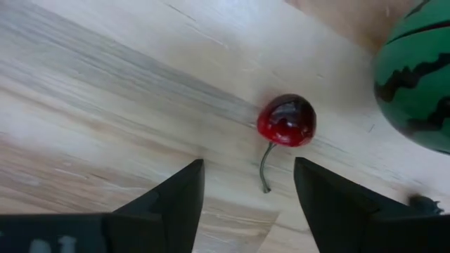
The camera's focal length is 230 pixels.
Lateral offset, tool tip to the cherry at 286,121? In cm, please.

1.4 cm to the right

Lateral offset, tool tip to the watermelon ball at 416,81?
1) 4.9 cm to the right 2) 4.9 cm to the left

1

